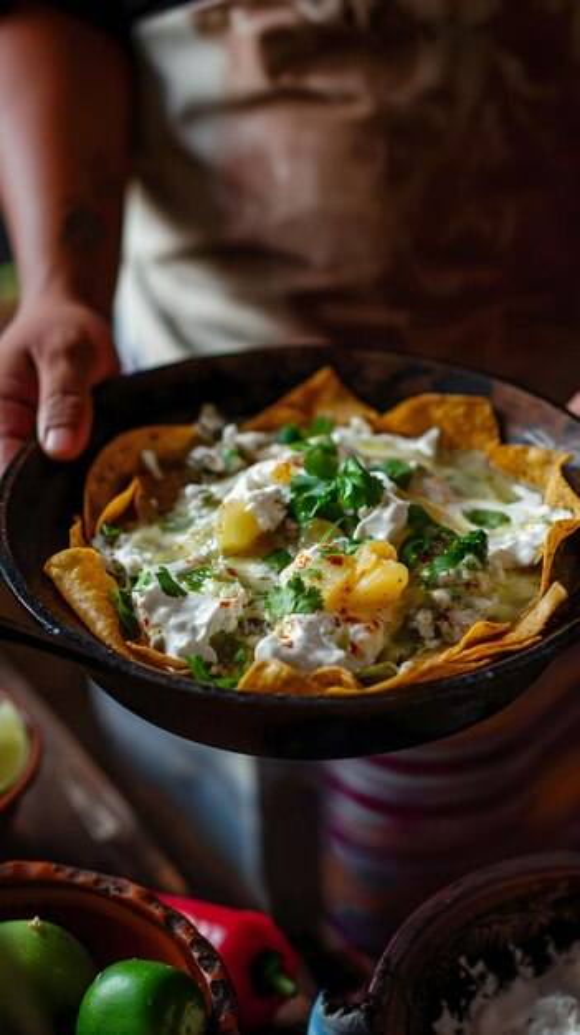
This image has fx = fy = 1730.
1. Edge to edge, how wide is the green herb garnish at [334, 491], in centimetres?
~4 cm.
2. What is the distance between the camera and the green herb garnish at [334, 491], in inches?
~32 in.
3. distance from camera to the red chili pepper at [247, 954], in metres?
~0.82 m.
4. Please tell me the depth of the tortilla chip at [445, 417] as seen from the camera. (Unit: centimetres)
~92 cm.
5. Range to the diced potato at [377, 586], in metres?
~0.77 m.
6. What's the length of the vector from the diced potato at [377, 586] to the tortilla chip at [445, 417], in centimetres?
~17 cm.
